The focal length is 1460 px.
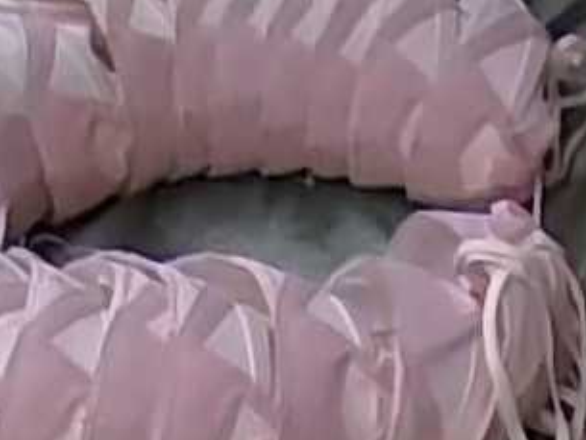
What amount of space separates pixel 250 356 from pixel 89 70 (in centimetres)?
27.8

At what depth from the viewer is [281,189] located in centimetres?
102.2

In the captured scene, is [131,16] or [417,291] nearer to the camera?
[417,291]

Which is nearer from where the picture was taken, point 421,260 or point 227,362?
point 227,362

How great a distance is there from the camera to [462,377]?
797 mm

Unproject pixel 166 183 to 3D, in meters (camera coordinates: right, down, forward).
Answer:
(-0.088, -0.026, 1.036)

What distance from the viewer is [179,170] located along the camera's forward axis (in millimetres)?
1027

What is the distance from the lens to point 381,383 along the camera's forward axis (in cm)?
76.9

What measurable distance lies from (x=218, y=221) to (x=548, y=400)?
295 millimetres

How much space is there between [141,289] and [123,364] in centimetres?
7.2

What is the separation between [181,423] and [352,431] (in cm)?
8.8

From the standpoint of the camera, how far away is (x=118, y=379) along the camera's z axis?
2.424ft

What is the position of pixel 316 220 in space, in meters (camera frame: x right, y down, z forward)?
(0.016, 0.000, 0.990)

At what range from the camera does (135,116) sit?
96.9cm

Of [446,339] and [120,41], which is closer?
[446,339]

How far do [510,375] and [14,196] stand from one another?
0.377 meters

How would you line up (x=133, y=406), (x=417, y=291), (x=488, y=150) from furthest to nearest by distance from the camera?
(x=488, y=150)
(x=417, y=291)
(x=133, y=406)

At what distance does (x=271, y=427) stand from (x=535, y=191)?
0.937 feet

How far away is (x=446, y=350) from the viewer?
0.784 metres

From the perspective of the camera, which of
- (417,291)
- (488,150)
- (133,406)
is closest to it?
(133,406)

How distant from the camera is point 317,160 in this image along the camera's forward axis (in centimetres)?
100.4

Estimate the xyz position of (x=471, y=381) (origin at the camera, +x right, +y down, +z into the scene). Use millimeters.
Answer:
(97, 87, 784)

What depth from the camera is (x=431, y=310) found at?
0.812 m
